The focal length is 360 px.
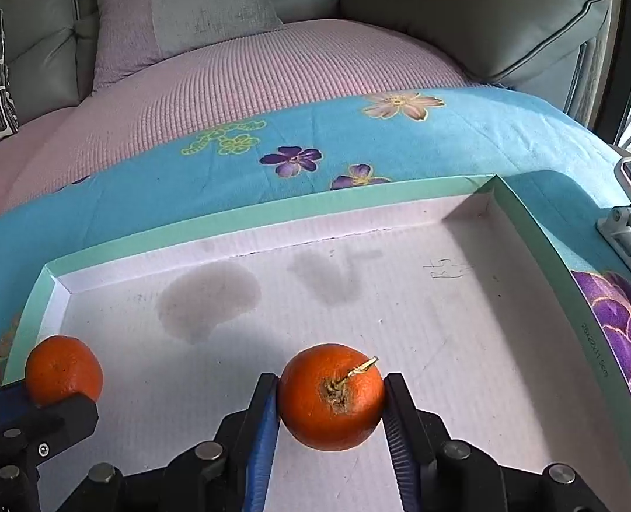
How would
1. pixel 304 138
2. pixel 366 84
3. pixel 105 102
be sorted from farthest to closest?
pixel 105 102 → pixel 366 84 → pixel 304 138

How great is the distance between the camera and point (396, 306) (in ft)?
0.56

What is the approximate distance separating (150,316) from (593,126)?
1056 mm

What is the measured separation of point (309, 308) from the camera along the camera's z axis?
175mm

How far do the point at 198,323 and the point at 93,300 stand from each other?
0.09 meters

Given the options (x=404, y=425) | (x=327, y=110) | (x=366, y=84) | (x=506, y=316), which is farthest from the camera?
(x=366, y=84)

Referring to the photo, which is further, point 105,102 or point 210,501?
point 105,102

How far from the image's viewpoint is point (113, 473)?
0.06 metres

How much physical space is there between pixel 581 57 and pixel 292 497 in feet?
2.14

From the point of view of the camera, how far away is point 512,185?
0.738ft

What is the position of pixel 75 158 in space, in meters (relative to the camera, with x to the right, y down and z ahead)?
(-0.309, -0.134, 0.376)

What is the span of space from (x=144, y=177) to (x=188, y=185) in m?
0.06

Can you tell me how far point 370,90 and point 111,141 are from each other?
0.32 meters

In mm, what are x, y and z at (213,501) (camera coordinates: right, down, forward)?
(-23, 52, 61)

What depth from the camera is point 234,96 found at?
0.39 m

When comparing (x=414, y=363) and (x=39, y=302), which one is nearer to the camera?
(x=414, y=363)

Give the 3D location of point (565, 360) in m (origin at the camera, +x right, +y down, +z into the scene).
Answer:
(0.117, 0.046, 0.132)

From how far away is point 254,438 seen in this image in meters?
0.08

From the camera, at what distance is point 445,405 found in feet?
0.43

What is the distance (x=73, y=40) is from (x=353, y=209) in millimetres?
1014

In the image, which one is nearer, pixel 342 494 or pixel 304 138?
pixel 342 494

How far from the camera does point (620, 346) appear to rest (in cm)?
12.9

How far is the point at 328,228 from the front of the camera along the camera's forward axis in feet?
0.66
